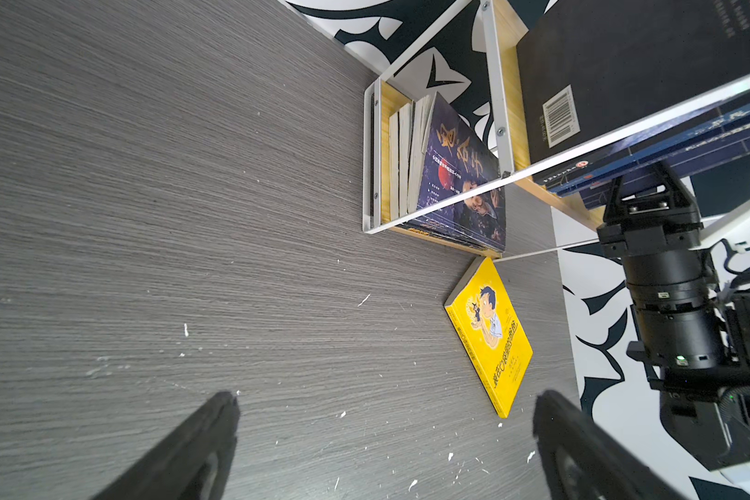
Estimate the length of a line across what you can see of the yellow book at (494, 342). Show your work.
Real span ≈ 21.6 cm
Edge pixels: (464, 275), (517, 390)
Span in pixels = sqrt((517 - 464)^2 + (390 - 275)^2) = 127 px
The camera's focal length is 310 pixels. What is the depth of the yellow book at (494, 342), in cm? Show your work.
Depth = focal length * real span / span in pixels = 310 * 21.6 / 127 = 52.7 cm
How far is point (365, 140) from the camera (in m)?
0.435
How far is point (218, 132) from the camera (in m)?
0.305
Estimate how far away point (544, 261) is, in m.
0.790
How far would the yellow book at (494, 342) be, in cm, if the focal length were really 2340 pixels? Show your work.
Depth = focal length * real span / span in pixels = 2340 * 21.6 / 127 = 398.0 cm
